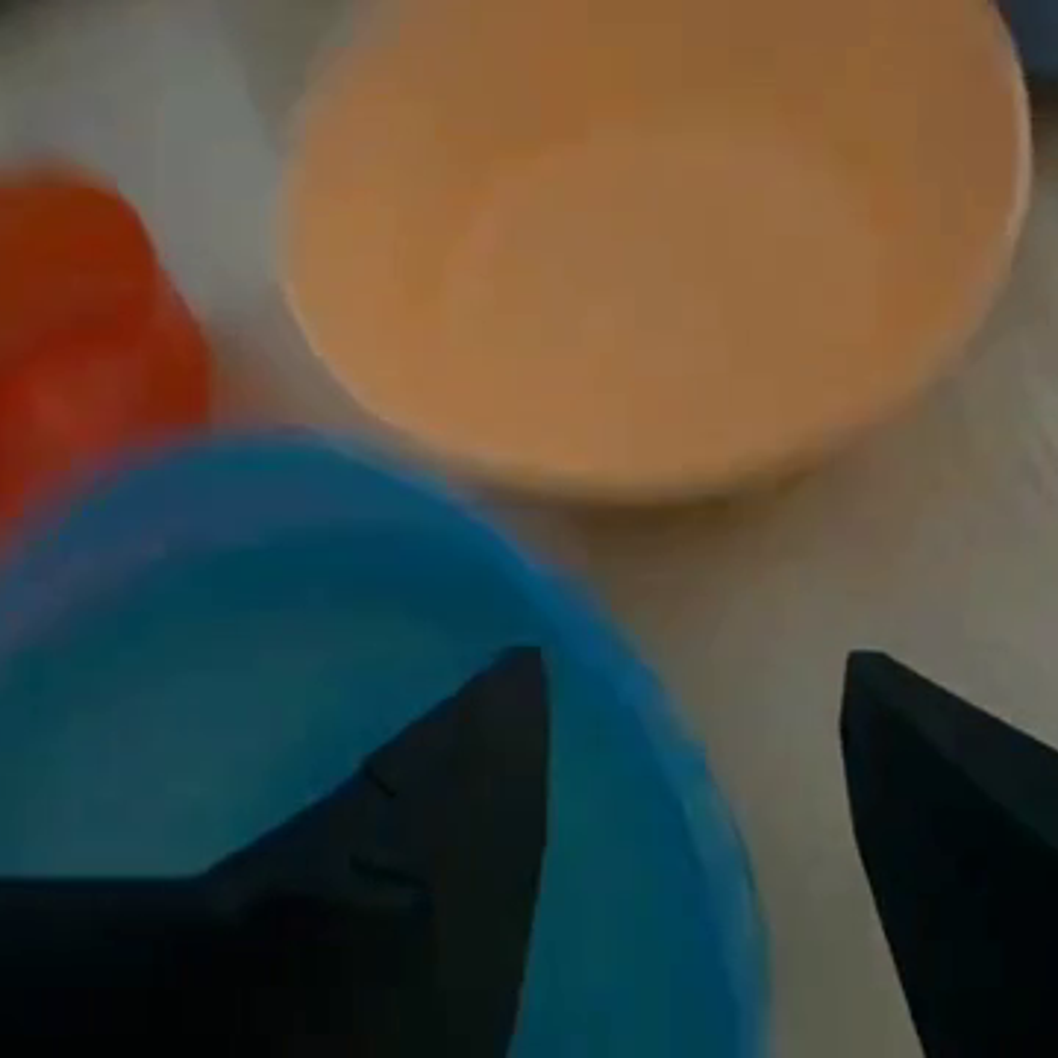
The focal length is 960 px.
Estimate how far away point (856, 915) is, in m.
0.210
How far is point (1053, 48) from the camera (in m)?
0.254
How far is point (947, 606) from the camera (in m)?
0.230
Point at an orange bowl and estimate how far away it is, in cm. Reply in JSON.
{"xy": [656, 207], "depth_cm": 28.1}
